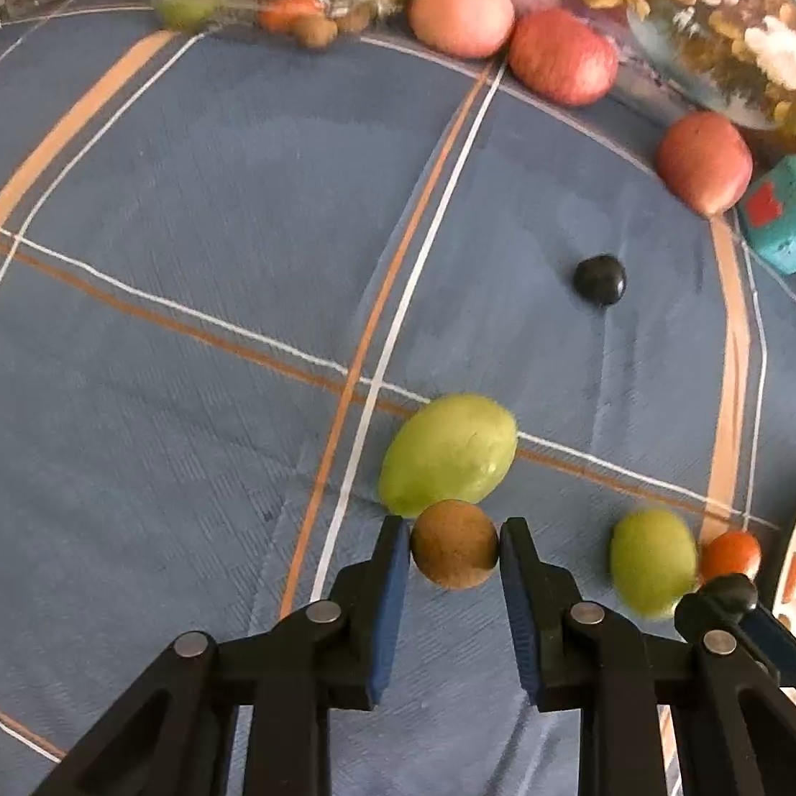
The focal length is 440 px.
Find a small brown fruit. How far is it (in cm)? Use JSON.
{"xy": [455, 536], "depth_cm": 12.0}
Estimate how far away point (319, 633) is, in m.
0.069
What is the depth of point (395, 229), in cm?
18.8
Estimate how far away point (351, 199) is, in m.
0.185
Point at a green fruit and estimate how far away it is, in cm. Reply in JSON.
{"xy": [455, 449], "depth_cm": 14.3}
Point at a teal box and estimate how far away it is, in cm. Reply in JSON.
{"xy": [791, 229], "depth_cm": 26.2}
